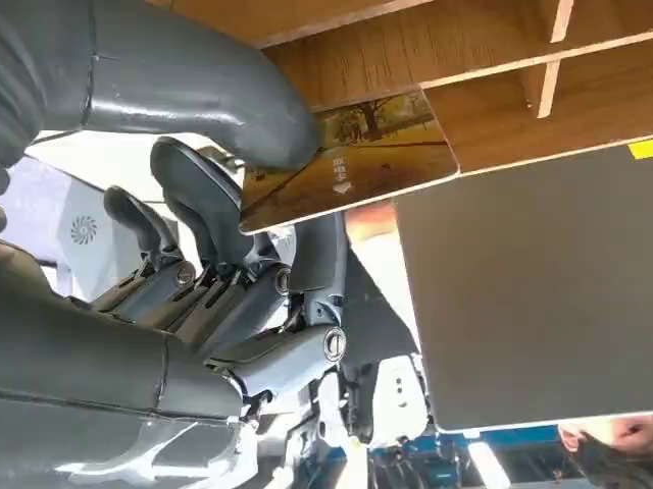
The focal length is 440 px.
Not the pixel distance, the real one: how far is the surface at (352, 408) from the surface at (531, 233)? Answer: 201 centimeters
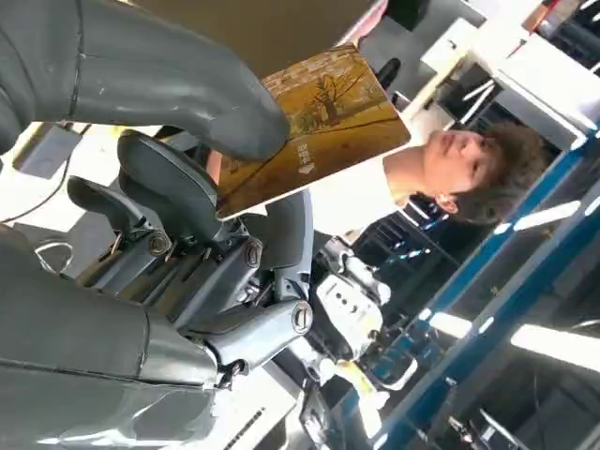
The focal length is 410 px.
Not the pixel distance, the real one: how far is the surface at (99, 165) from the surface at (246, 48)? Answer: 36 centimeters
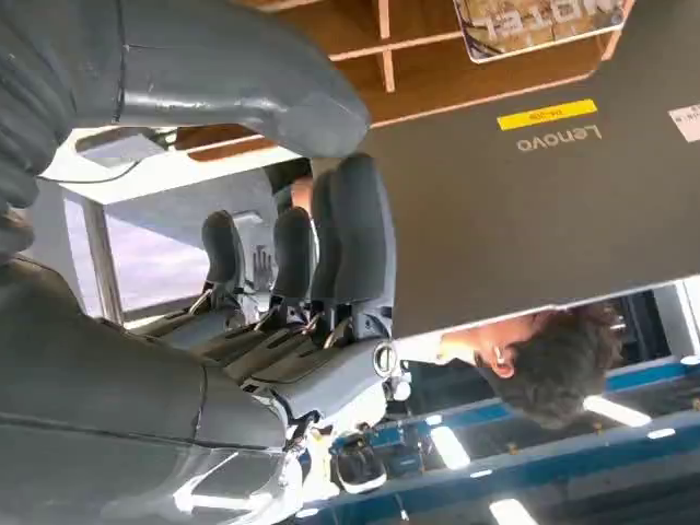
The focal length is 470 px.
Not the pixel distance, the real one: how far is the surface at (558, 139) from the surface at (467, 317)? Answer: 15 centimeters
